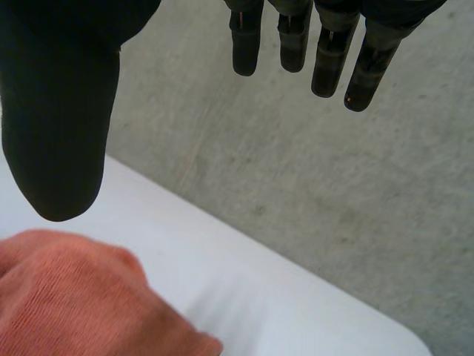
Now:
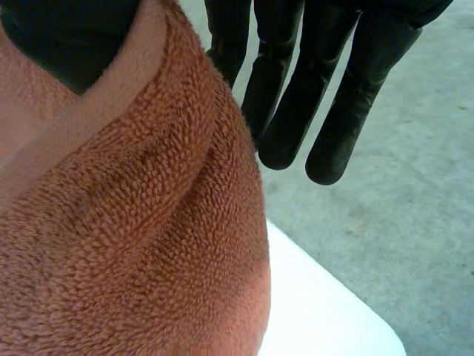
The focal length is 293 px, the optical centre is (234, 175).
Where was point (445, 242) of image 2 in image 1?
[440, 229]
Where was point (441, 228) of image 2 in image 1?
[433, 217]
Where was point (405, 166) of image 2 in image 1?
[383, 162]
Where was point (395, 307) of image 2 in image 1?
[408, 308]
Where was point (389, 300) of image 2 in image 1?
[401, 302]
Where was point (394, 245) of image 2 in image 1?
[392, 244]
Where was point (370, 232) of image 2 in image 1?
[365, 235]
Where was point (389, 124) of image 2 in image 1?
[358, 125]
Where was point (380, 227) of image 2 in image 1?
[373, 228]
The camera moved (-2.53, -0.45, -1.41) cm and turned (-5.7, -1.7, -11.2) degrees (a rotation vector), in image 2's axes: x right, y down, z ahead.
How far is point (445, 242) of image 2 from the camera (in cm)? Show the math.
Same point in image 1: (440, 229)
Lens distortion: small
Without the rotation = (440, 229) rotated by (5.7, 1.7, 11.2) degrees = (437, 240)
Parallax in x = 437 − 445 = -8 px, too small to triangulate
Depth by eye ≈ 61.0 cm
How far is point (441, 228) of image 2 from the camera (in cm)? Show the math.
Same point in image 1: (433, 217)
Lens distortion: small
Without the rotation = (433, 217) rotated by (5.7, 1.7, 11.2) degrees = (433, 227)
Parallax in x = 433 − 441 = -8 px, too small to triangulate
Depth by eye ≈ 61.0 cm
